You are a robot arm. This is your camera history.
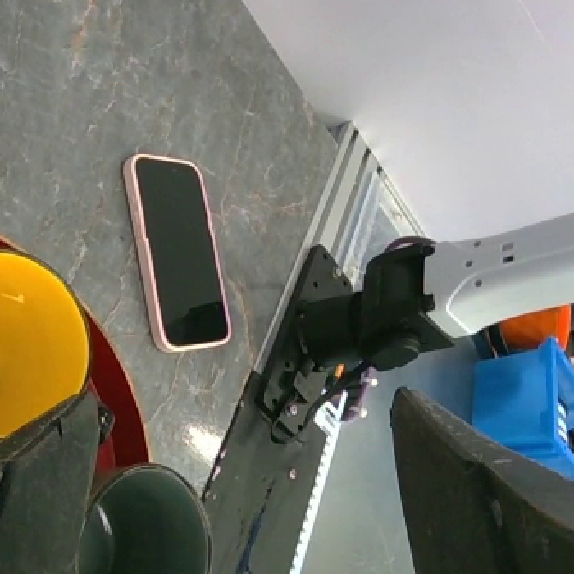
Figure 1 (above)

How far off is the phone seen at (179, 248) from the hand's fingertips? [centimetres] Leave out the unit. 35.9
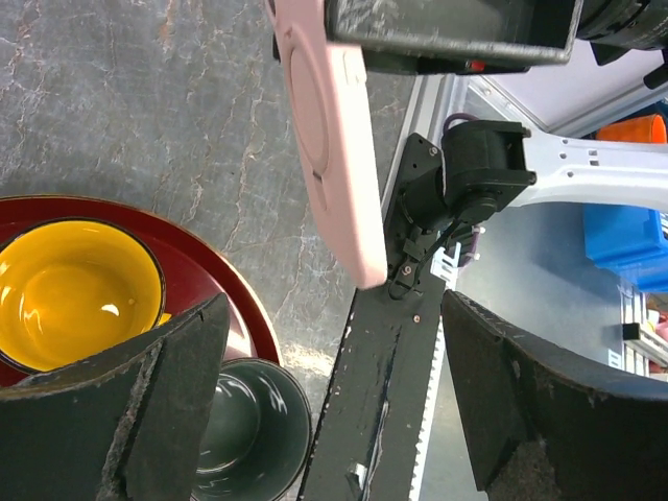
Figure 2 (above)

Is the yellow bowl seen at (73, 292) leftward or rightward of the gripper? left
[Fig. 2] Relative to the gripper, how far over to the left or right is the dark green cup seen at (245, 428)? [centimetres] left 7.3
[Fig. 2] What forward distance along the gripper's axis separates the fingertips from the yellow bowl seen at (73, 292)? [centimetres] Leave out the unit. 8.0
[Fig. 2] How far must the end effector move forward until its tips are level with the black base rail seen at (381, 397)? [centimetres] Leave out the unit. 6.7
